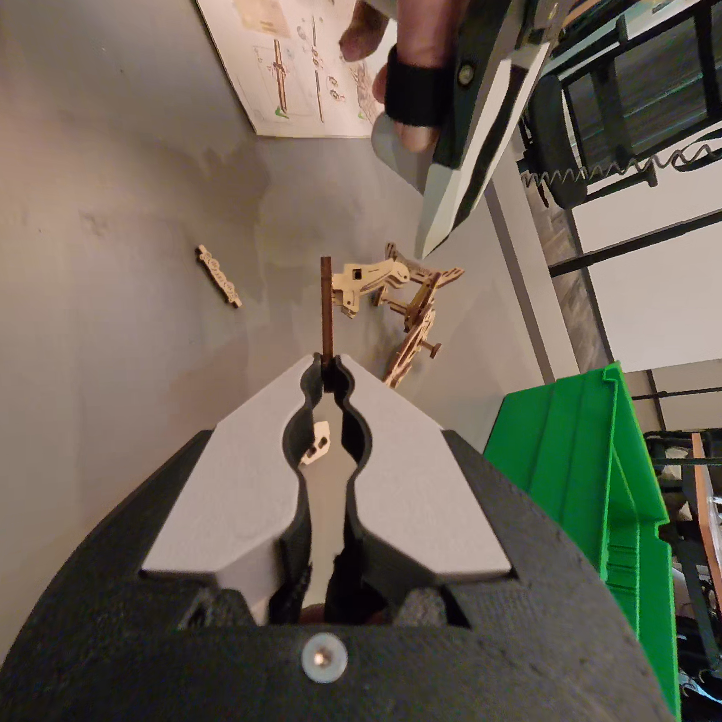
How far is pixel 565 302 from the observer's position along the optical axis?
3591 mm

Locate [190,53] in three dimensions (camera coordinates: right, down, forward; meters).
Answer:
(-0.088, -0.155, 0.204)

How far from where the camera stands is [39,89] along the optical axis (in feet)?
0.474

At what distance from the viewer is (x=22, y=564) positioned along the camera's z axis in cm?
10.6

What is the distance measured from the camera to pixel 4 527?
4.15 inches

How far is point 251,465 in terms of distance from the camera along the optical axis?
0.080 m

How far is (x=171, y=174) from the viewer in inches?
7.08

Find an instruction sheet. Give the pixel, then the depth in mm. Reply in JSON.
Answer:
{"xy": [282, 38], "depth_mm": 257}

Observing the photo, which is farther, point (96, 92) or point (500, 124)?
point (500, 124)

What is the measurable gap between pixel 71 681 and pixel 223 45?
0.279 metres

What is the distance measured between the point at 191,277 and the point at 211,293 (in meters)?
0.011

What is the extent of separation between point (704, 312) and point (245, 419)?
5013 millimetres

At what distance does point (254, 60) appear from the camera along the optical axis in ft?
0.774

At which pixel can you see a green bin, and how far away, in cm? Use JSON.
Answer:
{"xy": [577, 505], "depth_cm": 25.4}

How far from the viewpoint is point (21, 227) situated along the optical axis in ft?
0.424

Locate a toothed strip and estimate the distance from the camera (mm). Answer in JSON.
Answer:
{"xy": [218, 277], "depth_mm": 181}

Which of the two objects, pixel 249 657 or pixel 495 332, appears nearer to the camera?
pixel 249 657

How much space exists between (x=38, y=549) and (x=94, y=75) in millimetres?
187

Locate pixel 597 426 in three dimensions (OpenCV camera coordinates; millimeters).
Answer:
(182, 54, 309)

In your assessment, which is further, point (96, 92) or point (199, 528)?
point (96, 92)
